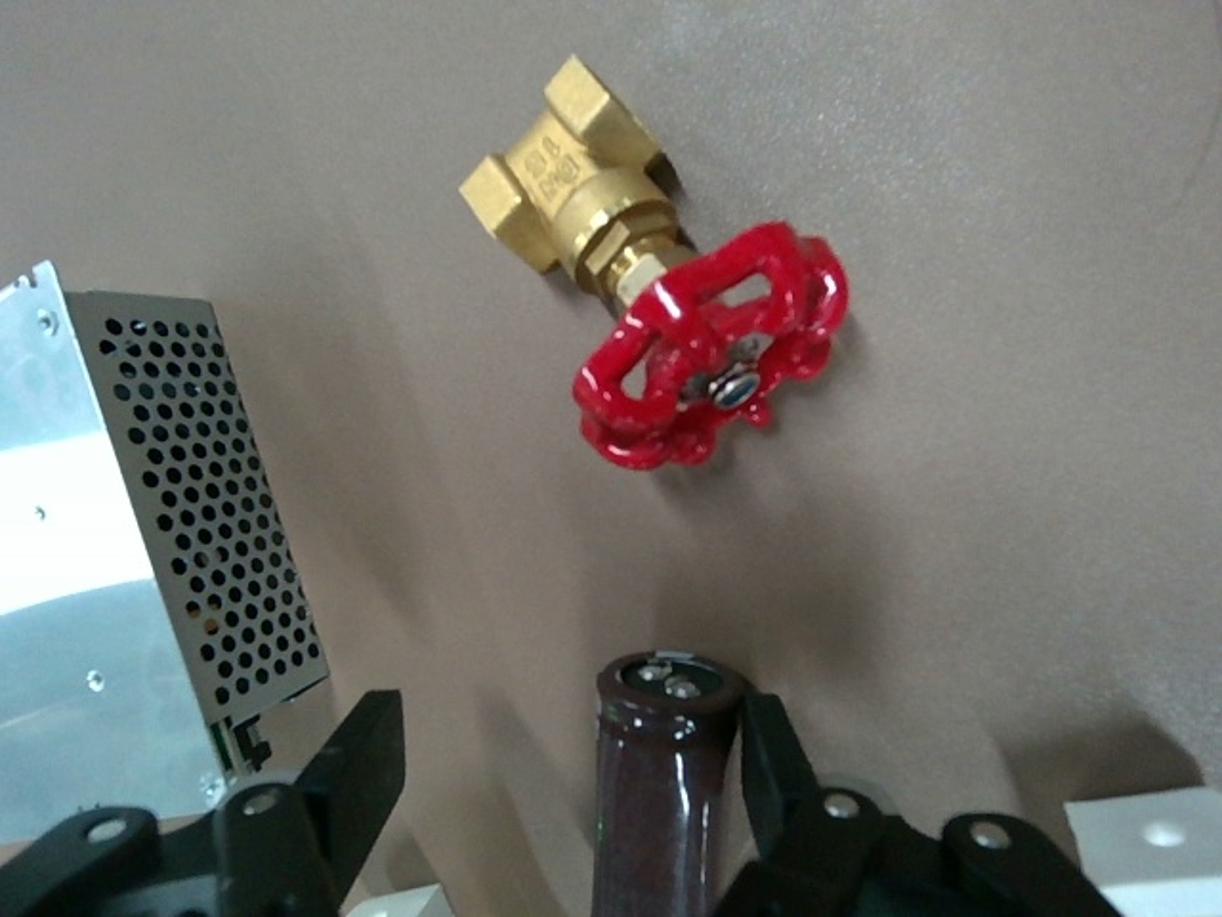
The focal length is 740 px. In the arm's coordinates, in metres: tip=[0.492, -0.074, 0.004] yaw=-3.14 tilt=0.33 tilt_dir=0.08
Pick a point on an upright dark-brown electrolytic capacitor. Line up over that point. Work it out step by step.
Upright dark-brown electrolytic capacitor: at (659, 803)
Going straight down, the gripper lands at: (589, 723)
Offset right in the picture ~ 0.024 m
Offset up in the picture ~ -0.001 m
Picture right, in the arm's axes = (cos(yaw), sin(yaw)) = (cos(-3.14), sin(-3.14)) = (-1.000, -0.002)
Picture up, in the arm's axes = (-sin(yaw), cos(yaw)) = (0.002, -1.000)
Move = offset right * picture right + offset up * picture up = 0.024 * (-1.000, -0.002) + (-0.001) * (0.002, -1.000) = (-0.024, 0.001) m
Goal = tip + move = (0.492, -0.074) + (-0.024, 0.001) = (0.468, -0.073) m
Length of the move = sqrt((-0.024)**2 + 0.001**2) = 0.024 m
Lined up already (within 0.02 m)? 0.024 >= 0.02, so no
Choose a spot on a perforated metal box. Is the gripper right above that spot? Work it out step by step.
Perforated metal box: at (172, 554)
Going straight down, the gripper lands at: (589, 723)
Offset right in the picture ~ -0.090 m
Offset up in the picture ~ 0.043 m
Picture right, in the arm's axes = (cos(yaw), sin(yaw)) = (cos(-3.14), sin(-3.14)) = (-1.000, -0.002)
Picture up, in the arm's axes = (-sin(yaw), cos(yaw)) = (0.002, -1.000)
Move = offset right * picture right + offset up * picture up = -0.090 * (-1.000, -0.002) + 0.043 * (0.002, -1.000) = (0.090, -0.043) m
Goal = tip + move = (0.492, -0.074) + (0.090, -0.043) = (0.582, -0.117) m
Length of the move = sqrt(0.090**2 + (-0.043)**2) = 0.100 m
Lined up (within 0.02 m)? 0.100 >= 0.02, so no
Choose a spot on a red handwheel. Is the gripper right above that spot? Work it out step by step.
Red handwheel: at (707, 344)
Going straight down, the gripper lands at: (589, 723)
Offset right in the picture ~ 0.038 m
Offset up in the picture ~ 0.086 m
Picture right, in the arm's axes = (cos(yaw), sin(yaw)) = (cos(-3.14), sin(-3.14)) = (-1.000, -0.002)
Picture up, in the arm's axes = (-sin(yaw), cos(yaw)) = (0.002, -1.000)
Move = offset right * picture right + offset up * picture up = 0.038 * (-1.000, -0.002) + 0.086 * (0.002, -1.000) = (-0.038, -0.086) m
Goal = tip + move = (0.492, -0.074) + (-0.038, -0.086) = (0.454, -0.160) m
Length of the move = sqrt((-0.038)**2 + (-0.086)**2) = 0.094 m
Lined up (within 0.02 m)? 0.094 >= 0.02, so no
